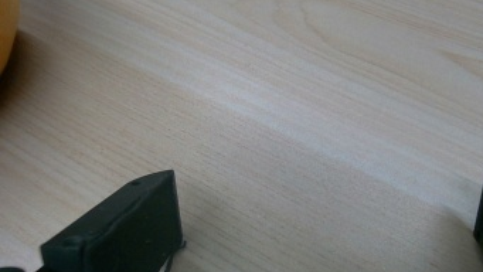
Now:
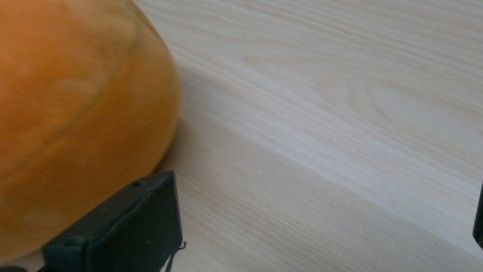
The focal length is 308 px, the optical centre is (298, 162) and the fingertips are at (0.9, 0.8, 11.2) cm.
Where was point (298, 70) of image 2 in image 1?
out of view
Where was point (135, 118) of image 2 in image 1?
out of view
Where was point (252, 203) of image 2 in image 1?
[130, 147]
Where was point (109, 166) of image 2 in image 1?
out of view
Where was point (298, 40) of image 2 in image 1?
out of view
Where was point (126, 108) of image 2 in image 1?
out of view
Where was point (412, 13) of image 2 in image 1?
out of view
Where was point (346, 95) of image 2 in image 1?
[272, 11]
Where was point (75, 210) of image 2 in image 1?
out of view
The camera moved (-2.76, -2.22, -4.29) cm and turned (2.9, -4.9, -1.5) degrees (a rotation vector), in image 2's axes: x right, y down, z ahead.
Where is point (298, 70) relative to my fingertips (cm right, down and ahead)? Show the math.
Same point in image 1: out of view, so can't triangulate
Depth ≈ 20.4 cm
Right of the camera = (x - centre x) * depth / focal length = (298 - 298) * 20.4 / 308 = 0.0 cm
Down from the camera = (y - centre y) * depth / focal length = (70 - 162) * 20.4 / 308 = -6.1 cm
Offset = (right, down, depth) - fingertips = (0.0, -6.1, 20.4) - (0.9, 0.8, 11.2) = (-0.9, -6.9, 9.2) cm
Would closing now pinch that exact spot? no
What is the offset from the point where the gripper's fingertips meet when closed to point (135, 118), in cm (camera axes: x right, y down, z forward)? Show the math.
Same point in image 1: out of view, so can't triangulate
Depth ≈ 13.3 cm
Right of the camera = (x - centre x) * depth / focal length = (135 - 298) * 13.3 / 308 = -7.0 cm
Down from the camera = (y - centre y) * depth / focal length = (118 - 162) * 13.3 / 308 = -1.9 cm
Offset = (right, down, depth) - fingertips = (-7.0, -1.9, 13.3) - (0.9, 0.8, 11.2) = (-7.9, -2.7, 2.1) cm
Would closing now pinch that exact spot? no
